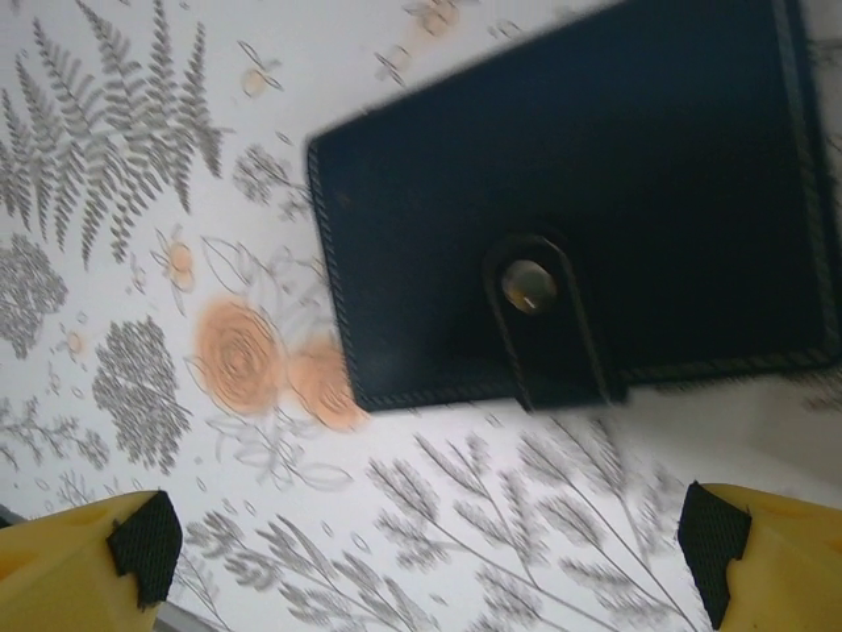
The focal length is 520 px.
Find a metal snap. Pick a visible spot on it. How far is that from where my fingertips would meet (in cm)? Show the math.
Where the fingertips would meet: pixel (431, 511), depth ≈ 9.3 cm
Metal snap: pixel (530, 290), depth ≈ 10.4 cm
Forward = object depth - fingertip depth = 10.4 - 9.3 = 1.1 cm
Right of the fingertips ≈ 2.0 cm
Down from the fingertips ≈ -4.1 cm
Distance = √(forward² + right² + down²) = √(1.1² + 2.0² + (-4.1)²) = 4.7 cm
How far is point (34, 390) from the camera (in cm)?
24.1
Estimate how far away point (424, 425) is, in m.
0.15
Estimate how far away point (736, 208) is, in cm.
9.1
